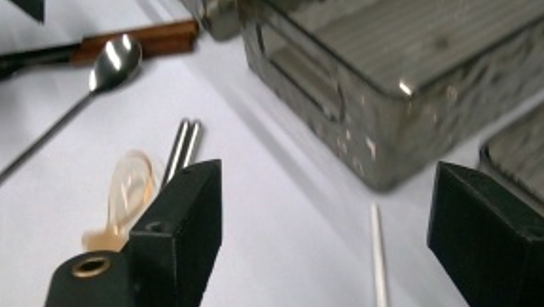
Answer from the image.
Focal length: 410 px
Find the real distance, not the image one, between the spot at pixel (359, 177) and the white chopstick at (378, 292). approximately 67 mm
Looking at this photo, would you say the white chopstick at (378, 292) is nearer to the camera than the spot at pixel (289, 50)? yes
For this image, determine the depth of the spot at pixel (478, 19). approximately 319 mm
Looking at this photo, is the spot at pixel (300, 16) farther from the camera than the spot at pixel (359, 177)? yes
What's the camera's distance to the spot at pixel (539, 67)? approximately 232 mm
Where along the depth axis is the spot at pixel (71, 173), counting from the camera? approximately 268 mm
